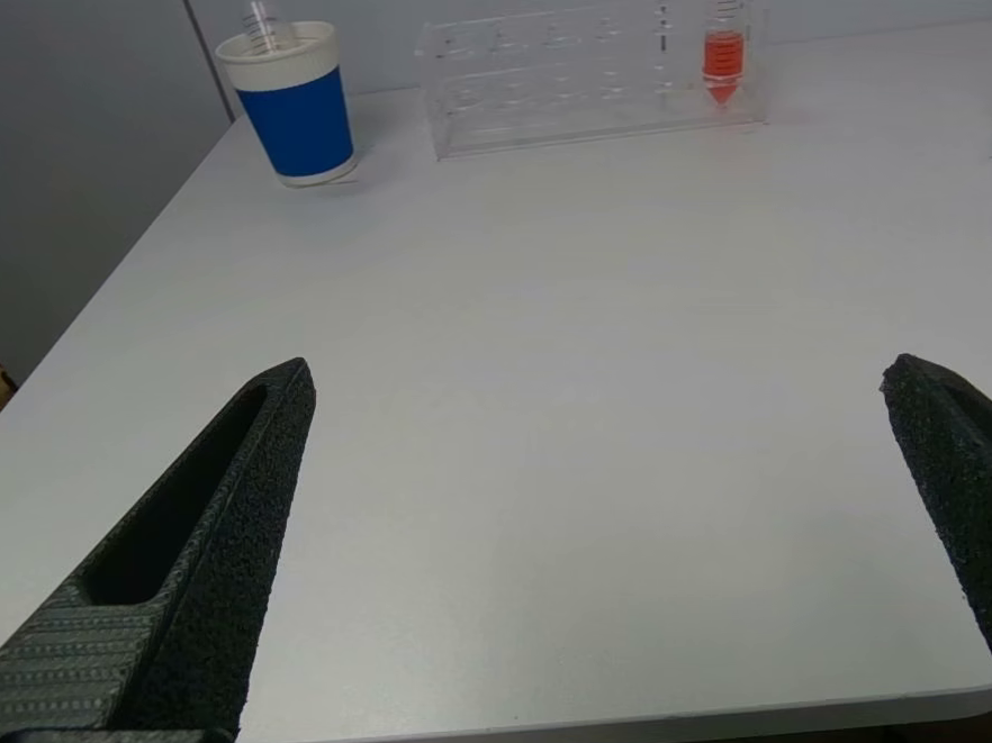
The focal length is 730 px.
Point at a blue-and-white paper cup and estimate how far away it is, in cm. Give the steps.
Position in the image: (288, 80)
Endpoints: (277, 50), (309, 185)
Size in pixels = √((309 - 277)² + (185 - 50)²) = 139 px
True size ≈ 9.0 cm
Distance = focal length × true size / size in pixels = 730 × 9.0 / 139 = 47.3 cm
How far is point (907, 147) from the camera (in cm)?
46.0
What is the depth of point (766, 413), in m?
0.296
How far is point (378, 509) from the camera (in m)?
0.281
